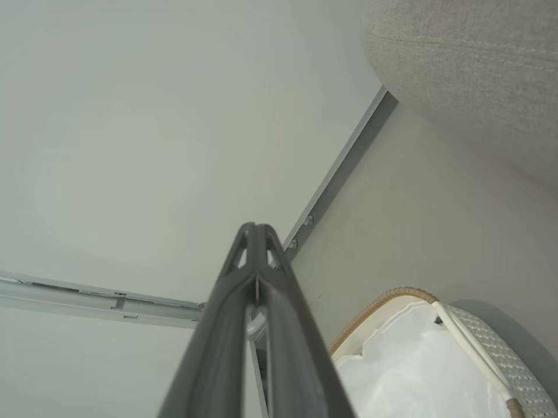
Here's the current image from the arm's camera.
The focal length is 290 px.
Can you tell me which is farther away, pixel (x=168, y=349) or pixel (x=119, y=387)? Pixel (x=168, y=349).
How far are pixel (x=216, y=91) and pixel (x=288, y=57) from each other? 161 mm.
Ranking pixel (x=128, y=153) and pixel (x=545, y=154) by distance from the camera, which comes out farther? Pixel (x=128, y=153).
